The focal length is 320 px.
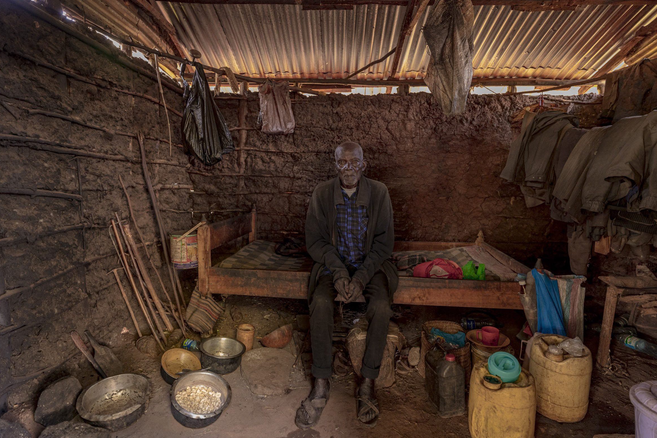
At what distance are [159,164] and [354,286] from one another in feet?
8.55

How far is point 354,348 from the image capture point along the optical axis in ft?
8.82

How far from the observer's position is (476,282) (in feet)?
9.28

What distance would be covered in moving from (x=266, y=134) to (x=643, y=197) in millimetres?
3832

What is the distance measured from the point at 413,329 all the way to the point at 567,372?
5.42 feet

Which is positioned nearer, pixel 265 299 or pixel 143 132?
pixel 143 132

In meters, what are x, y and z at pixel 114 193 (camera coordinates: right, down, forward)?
(-1.96, -0.23, 2.93)

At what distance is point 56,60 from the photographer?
2.35 metres

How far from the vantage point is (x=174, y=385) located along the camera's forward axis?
227 cm

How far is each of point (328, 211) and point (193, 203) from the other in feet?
7.43

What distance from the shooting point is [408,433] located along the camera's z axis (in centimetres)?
218

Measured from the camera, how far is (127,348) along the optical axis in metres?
2.94

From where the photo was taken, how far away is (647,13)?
131 inches

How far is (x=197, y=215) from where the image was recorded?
4.37m

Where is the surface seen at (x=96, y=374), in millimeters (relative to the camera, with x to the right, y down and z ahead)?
(-1851, 1236, 2558)

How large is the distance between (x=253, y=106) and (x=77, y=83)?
214cm

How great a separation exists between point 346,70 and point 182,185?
253cm

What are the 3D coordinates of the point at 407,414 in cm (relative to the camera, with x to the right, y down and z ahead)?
(58, 142, 235)

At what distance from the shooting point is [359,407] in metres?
2.32

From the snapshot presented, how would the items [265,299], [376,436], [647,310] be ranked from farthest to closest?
[265,299], [647,310], [376,436]

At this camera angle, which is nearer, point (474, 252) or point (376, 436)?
point (376, 436)

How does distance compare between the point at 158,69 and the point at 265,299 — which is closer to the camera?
the point at 158,69

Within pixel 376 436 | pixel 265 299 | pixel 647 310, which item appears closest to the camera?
pixel 376 436
